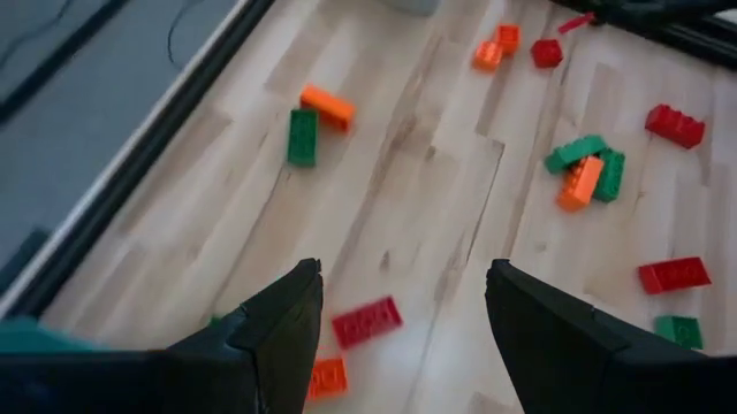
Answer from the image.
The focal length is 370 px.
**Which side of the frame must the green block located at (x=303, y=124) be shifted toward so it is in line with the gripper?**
right

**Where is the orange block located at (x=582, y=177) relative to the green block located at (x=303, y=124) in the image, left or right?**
right

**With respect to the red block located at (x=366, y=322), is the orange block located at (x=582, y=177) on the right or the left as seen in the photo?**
right

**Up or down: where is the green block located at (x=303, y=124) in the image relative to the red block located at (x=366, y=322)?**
up

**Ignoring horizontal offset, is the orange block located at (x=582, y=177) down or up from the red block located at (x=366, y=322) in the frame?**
up

